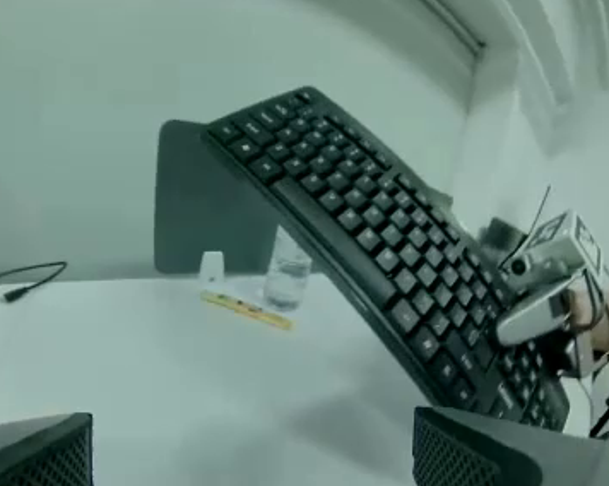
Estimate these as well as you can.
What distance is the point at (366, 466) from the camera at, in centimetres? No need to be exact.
18 centimetres
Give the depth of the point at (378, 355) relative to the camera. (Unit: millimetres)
348 millimetres
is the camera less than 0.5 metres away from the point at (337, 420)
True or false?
True
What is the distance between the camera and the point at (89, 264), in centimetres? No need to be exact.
49 centimetres
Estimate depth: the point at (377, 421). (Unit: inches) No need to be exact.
9 inches
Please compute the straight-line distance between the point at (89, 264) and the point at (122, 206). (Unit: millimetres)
169 millimetres
